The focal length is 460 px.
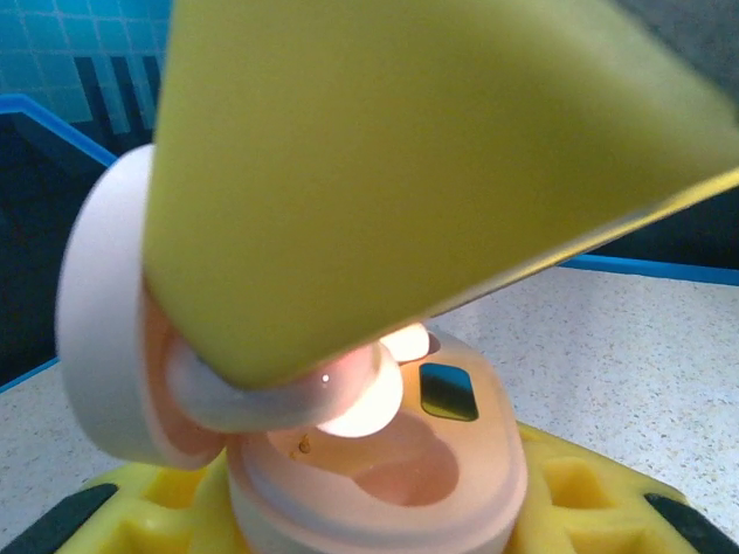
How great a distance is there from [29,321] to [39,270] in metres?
0.056

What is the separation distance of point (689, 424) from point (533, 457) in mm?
348

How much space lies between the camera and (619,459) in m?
0.306

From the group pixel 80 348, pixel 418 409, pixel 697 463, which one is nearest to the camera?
pixel 80 348

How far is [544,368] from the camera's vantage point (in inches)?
15.95

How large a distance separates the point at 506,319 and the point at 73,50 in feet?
1.823

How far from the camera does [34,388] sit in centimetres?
43.8

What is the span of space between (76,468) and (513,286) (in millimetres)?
472

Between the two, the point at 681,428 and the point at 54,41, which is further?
the point at 54,41

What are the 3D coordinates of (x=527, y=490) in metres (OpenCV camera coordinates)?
(0.020, 0.027, 0.058)

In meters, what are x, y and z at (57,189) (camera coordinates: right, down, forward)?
(-0.343, -0.096, 0.497)

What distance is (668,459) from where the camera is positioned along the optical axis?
30.3 cm

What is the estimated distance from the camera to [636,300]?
501 mm

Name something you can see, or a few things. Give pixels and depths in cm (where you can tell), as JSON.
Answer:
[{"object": "lid", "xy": [104, 334], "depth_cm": 3.8}, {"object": "pinkish earbud", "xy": [350, 399]}, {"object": "pink charging case", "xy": [384, 475], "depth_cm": 5.4}]

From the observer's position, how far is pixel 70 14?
19.13 inches

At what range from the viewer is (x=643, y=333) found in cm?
44.3

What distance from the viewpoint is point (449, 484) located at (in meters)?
0.052

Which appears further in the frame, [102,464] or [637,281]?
[637,281]
